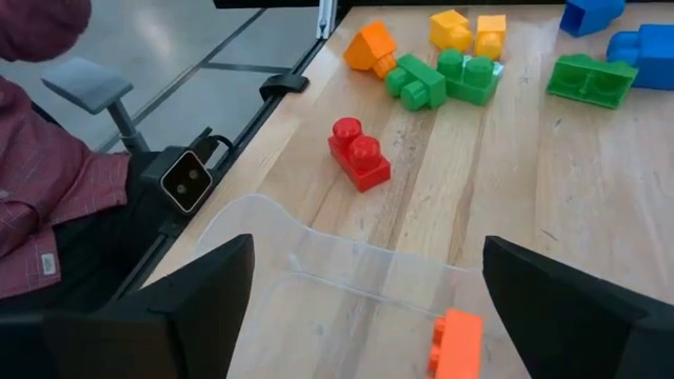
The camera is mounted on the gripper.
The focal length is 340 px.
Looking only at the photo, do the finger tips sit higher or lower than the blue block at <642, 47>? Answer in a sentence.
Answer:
In the photo, the finger tips appear lower than the blue block at <642, 47>.
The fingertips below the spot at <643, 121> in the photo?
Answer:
Yes.
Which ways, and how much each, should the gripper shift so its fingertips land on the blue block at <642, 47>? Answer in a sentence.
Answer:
The TCP reaches the blue block at <642, 47> after a tool-frame translation of 0.273 m to the right, 0.071 m up and 0.245 m forward.
